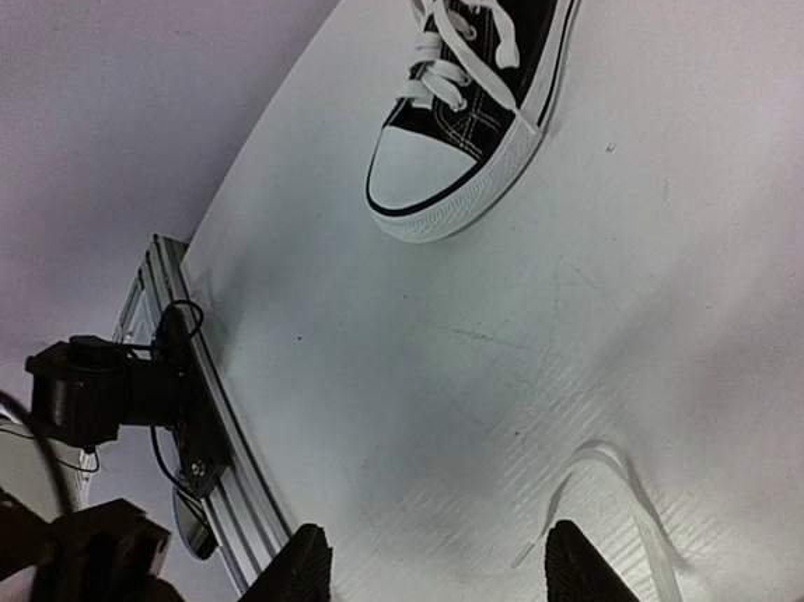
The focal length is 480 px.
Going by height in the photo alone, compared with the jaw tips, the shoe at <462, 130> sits higher.
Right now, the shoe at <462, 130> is 0.202 m from the gripper tips.
